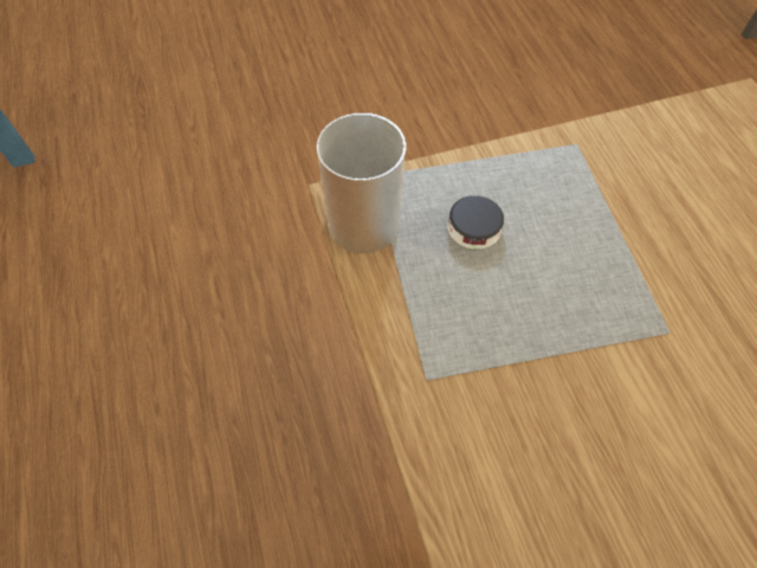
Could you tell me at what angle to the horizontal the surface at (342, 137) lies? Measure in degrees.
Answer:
90 degrees
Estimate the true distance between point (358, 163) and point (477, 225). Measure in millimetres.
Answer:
206 mm
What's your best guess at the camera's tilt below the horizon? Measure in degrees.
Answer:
60 degrees
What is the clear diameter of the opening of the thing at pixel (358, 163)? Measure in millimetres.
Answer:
116 mm
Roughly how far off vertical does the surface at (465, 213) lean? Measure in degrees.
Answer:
90 degrees
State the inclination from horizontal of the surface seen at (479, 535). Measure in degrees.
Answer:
0 degrees
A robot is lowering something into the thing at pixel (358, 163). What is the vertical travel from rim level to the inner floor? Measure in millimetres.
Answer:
172 mm
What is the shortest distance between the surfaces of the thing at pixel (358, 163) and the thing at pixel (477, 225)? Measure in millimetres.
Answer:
76 mm
